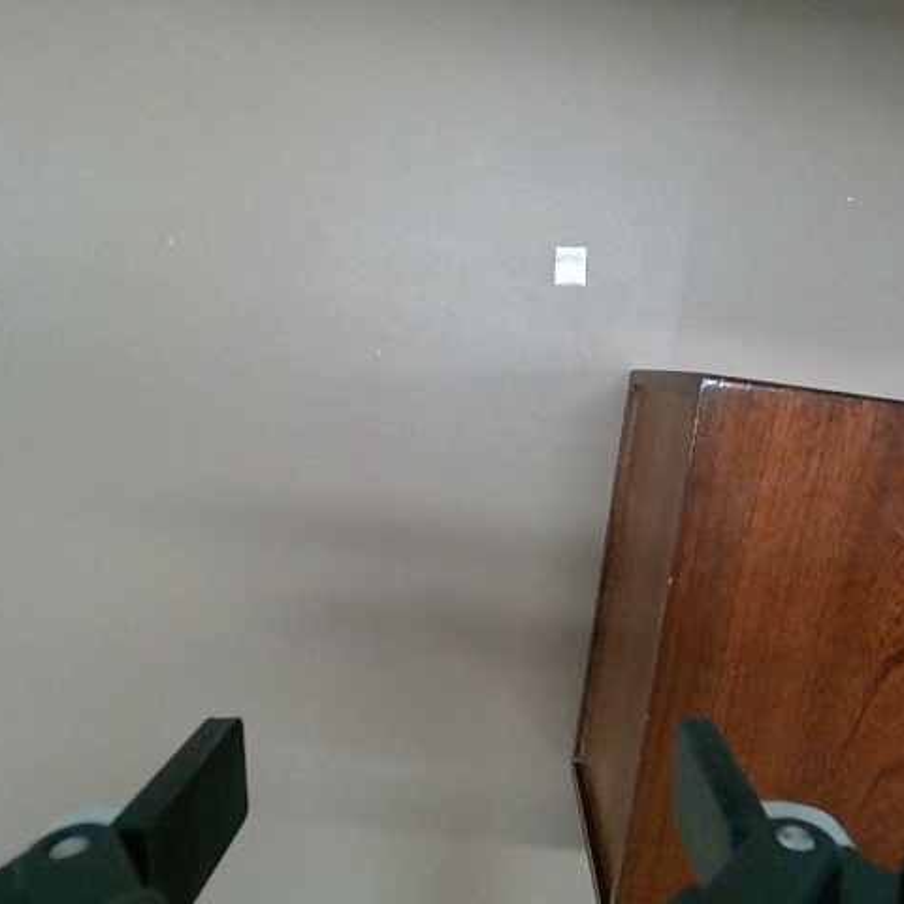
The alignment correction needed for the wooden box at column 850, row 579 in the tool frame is 198 millimetres right and 23 millimetres down.
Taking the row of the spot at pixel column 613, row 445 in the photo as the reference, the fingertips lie below it.
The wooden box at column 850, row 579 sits 306 millimetres from the gripper's fingertips.
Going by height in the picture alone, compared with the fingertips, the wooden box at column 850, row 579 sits higher.
